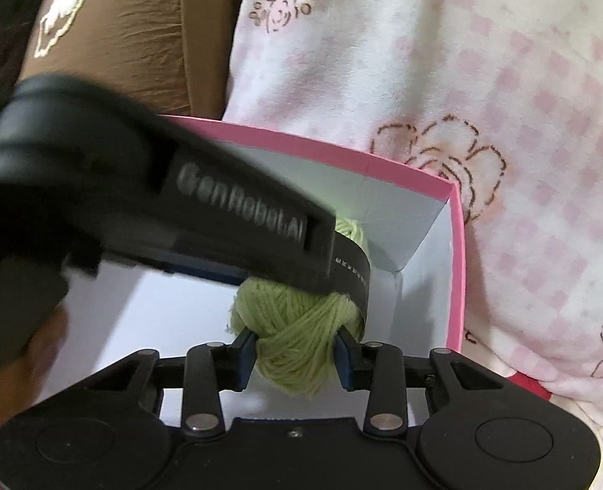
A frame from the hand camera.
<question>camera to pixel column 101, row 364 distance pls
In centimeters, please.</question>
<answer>Around 19.3 centimeters.</answer>
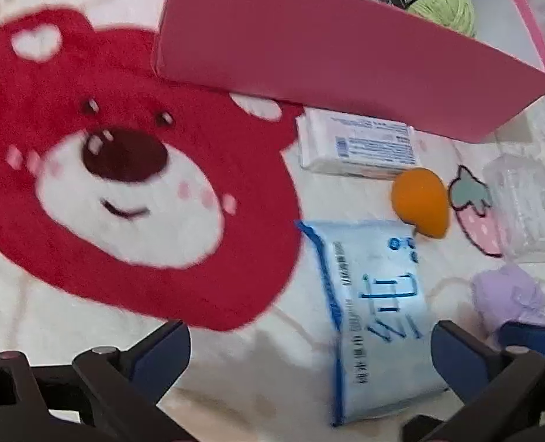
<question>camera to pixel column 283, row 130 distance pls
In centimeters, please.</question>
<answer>Around 30.2 centimeters.</answer>
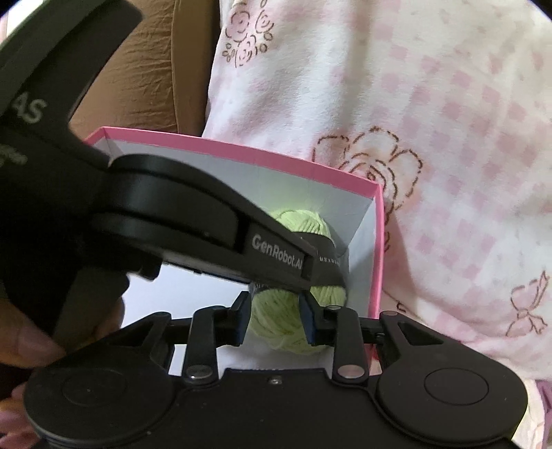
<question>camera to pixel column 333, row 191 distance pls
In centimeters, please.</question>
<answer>Around 20.1 centimeters.</answer>
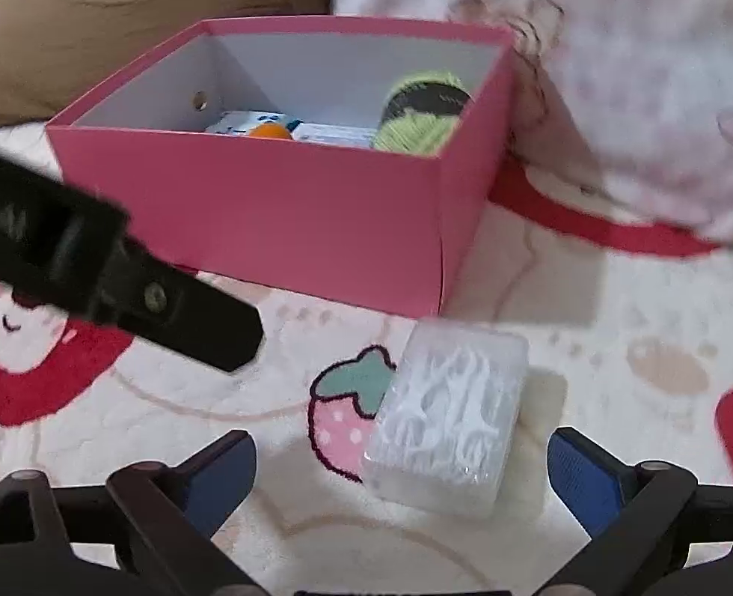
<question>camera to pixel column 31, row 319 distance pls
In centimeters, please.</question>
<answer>Around 34.9 centimeters.</answer>
